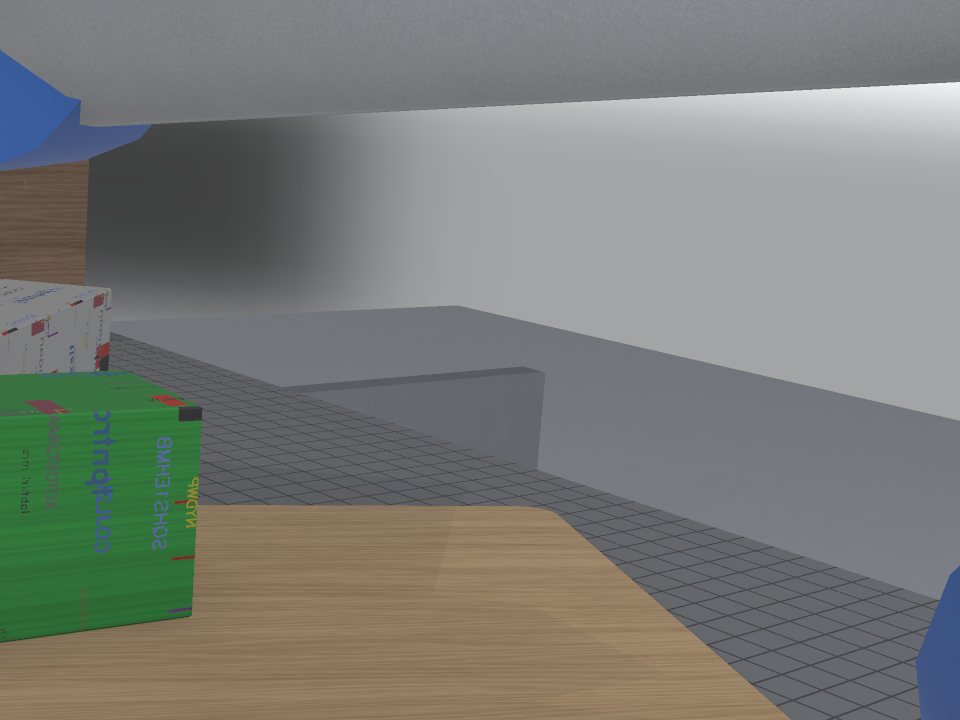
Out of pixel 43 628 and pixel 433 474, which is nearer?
pixel 43 628

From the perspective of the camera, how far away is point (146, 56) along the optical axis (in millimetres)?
326

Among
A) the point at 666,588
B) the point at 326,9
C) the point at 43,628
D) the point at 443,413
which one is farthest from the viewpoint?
the point at 443,413

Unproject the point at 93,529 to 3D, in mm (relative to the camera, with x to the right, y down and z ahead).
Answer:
(-132, 58, 539)

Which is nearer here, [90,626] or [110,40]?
[110,40]

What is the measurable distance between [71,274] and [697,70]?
3.260ft

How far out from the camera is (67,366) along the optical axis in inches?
27.63

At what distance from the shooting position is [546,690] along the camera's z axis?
0.525 m

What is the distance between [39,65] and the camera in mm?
347

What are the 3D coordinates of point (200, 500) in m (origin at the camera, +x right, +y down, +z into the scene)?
(-0.129, 0.065, 0.725)

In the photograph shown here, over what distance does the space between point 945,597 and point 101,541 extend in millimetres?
339

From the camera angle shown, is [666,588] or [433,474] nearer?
[666,588]

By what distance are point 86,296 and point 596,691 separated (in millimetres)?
330

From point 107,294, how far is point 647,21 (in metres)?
0.541

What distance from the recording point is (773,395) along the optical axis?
5295mm

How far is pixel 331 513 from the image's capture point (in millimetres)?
717

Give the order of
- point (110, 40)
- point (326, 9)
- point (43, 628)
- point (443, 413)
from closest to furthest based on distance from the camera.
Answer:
point (326, 9) < point (110, 40) < point (43, 628) < point (443, 413)

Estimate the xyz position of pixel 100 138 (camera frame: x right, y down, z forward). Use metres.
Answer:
(-0.095, -0.056, 0.395)

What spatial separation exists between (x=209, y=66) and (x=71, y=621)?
281 millimetres

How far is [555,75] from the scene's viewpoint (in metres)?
0.277

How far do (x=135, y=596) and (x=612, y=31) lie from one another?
0.353m

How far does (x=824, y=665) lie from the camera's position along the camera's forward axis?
574 millimetres

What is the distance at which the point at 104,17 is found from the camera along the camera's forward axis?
12.86 inches
